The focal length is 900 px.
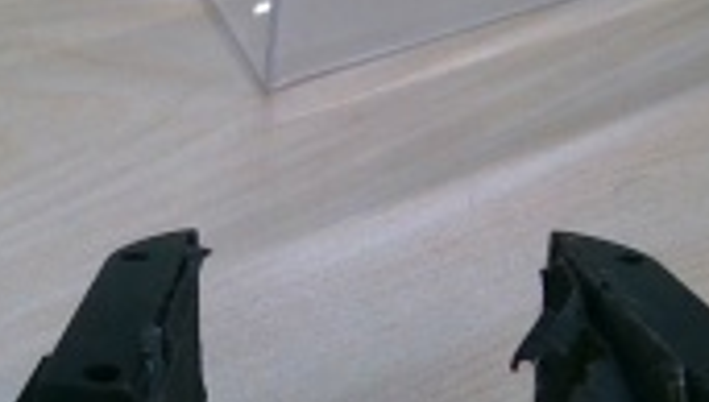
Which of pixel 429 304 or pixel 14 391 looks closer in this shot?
pixel 14 391

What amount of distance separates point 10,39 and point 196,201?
0.174 ft

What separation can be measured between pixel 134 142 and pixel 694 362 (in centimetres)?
11.4

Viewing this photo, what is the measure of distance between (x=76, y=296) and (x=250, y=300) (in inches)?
1.12

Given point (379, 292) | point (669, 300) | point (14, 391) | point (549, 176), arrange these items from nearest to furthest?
point (669, 300) < point (14, 391) < point (379, 292) < point (549, 176)

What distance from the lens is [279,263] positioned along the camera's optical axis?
0.153 meters

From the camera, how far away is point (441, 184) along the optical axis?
6.63 inches

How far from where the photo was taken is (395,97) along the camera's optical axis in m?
0.180

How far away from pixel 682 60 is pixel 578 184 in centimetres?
4.5

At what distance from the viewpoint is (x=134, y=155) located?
0.162 m

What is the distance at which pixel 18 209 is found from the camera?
152mm

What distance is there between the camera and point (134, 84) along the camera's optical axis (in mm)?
172

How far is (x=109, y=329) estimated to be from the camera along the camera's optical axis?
0.260 feet

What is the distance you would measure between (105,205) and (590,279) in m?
0.092

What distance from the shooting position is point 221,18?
0.606 ft

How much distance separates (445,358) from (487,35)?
0.076 meters

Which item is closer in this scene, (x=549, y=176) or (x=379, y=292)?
(x=379, y=292)

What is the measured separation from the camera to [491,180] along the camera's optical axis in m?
0.171

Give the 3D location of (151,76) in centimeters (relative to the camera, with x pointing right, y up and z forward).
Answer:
(-3.9, 2.4, 17.4)

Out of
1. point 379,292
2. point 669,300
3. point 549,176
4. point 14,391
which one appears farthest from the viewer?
point 549,176

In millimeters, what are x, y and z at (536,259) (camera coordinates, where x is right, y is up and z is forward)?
(32, -10, 162)

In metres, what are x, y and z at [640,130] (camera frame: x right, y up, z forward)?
(0.057, 0.014, 0.184)

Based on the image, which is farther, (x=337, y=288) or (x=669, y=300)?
(x=337, y=288)
